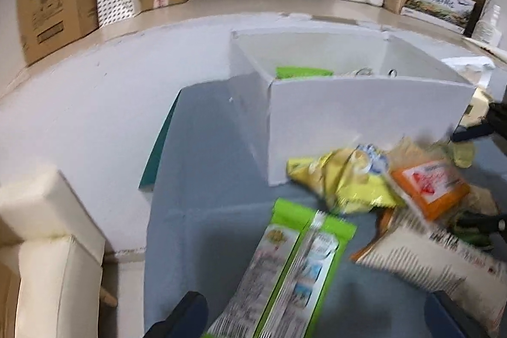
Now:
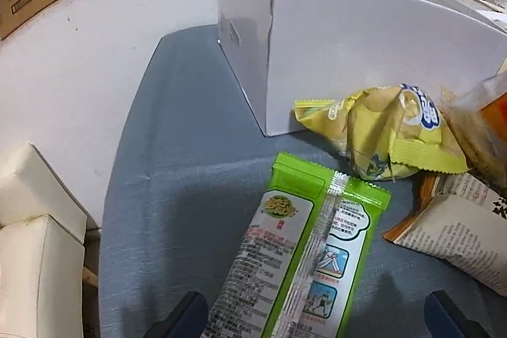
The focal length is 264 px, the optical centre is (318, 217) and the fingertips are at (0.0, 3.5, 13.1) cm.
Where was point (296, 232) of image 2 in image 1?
[286, 253]
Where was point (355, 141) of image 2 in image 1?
[326, 188]
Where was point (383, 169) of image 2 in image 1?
[345, 207]
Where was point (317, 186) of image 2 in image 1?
[303, 222]
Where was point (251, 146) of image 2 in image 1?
[257, 193]
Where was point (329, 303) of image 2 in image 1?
[306, 298]
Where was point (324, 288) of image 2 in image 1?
[304, 288]
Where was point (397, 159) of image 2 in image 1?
[354, 199]
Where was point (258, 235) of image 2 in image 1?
[261, 254]
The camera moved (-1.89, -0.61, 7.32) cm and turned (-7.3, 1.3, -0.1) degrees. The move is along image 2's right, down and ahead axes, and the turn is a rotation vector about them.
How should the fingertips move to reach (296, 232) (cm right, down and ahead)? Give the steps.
Same point in image 1: (286, 253)
Lens distortion: small
With the camera's turn undone = (286, 253) rotated by (7.3, -1.3, 0.1) degrees = (280, 219)
Shift in x = 280 - 296 = -16 px
Pixels from centre = 280 - 318 = -38 px
Depth = (focal length × move right - pixels from centre × move ahead) / shift = (264 × (-1.89) - (-38) × 7.32) / (-16) = (-498.96 - (-278.16)) / (-16) = -220.8 / (-16) = 13.8 cm
Right of the camera = (x - centre x) × depth / focal length = (296 - 318) × 13.8 / 264 = -1.2 cm
Down from the camera = (y - centre y) × depth / focal length = (232 - 217) × 13.8 / 264 = 0.8 cm
Offset = (right, down, depth) - fingertips = (-1.2, 0.8, 13.8) - (0.0, 3.5, 13.1) = (-1.2, -2.7, 0.7) cm
Between the fingers? no
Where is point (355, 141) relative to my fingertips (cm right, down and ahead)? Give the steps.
Same point in image 1: (326, 188)
Lens distortion: small
With the camera's turn undone = (326, 188) rotated by (7.3, -1.3, 0.1) degrees = (320, 153)
Shift in x = 320 - 355 = -35 px
Pixels from centre = 320 - 318 = 2 px
Depth = (focal length × move right - pixels from centre × move ahead) / shift = (264 × (-1.89) - 2 × 7.32) / (-35) = (-498.96 - 14.64) / (-35) = -513.6 / (-35) = 14.7 cm
Right of the camera ≈ 2.1 cm
Down from the camera ≈ -4.4 cm
Offset = (right, down, depth) - fingertips = (2.1, -4.4, 14.7) - (0.0, 3.5, 13.1) = (2.1, -7.9, 1.6) cm
Between the fingers? no
